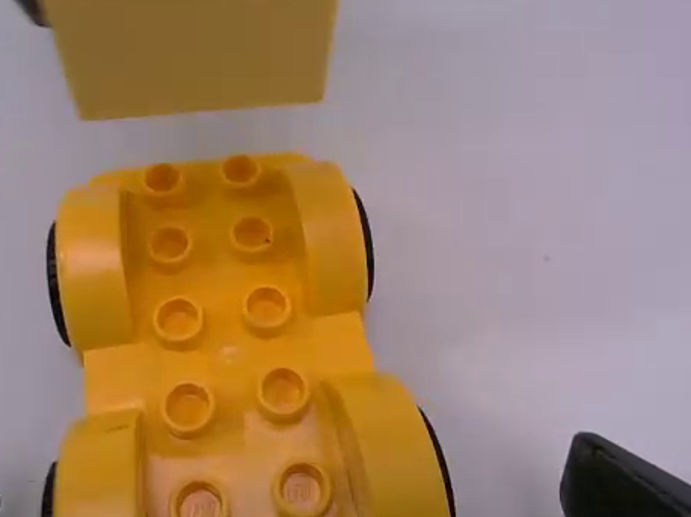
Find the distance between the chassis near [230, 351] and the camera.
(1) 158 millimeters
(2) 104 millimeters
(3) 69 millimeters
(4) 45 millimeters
(2) 104 millimeters
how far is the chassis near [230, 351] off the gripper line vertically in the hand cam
12 millimeters up
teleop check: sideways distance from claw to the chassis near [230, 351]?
8 millimeters to the left
